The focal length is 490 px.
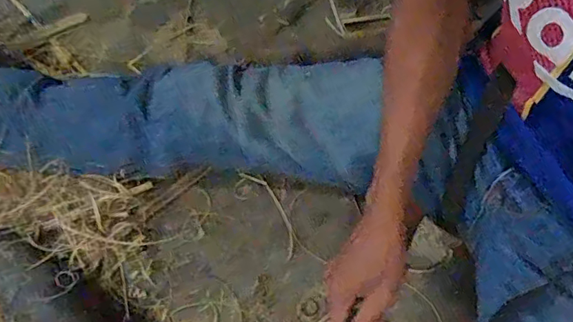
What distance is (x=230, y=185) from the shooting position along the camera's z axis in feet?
2.310

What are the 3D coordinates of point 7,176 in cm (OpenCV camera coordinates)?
(-38.9, 1.9, 75.2)

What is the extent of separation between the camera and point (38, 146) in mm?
733

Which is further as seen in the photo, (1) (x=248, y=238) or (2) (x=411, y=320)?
(1) (x=248, y=238)

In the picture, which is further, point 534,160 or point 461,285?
point 461,285

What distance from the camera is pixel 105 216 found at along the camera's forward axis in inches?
27.46

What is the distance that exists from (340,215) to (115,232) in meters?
0.298

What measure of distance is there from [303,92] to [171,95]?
159mm

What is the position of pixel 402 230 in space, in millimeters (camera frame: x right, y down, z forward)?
(114, 68, 471)

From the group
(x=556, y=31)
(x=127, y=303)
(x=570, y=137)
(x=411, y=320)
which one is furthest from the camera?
(x=127, y=303)

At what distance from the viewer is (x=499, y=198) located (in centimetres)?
39.6

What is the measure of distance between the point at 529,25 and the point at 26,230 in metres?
0.636

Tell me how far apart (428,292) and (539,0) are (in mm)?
413

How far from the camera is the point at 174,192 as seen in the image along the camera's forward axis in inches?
28.17

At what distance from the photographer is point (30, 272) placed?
641 millimetres

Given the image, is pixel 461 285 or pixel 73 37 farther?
pixel 73 37

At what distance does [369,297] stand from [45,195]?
46.3cm

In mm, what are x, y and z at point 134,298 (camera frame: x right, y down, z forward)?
(-188, 172, 659)

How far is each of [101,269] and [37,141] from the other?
0.685 feet

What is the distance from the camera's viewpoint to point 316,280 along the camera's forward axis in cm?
63.1

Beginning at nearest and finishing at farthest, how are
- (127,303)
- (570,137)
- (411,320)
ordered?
(570,137) → (411,320) → (127,303)

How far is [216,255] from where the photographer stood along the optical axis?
67.4 cm

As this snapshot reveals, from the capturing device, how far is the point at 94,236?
67.8cm
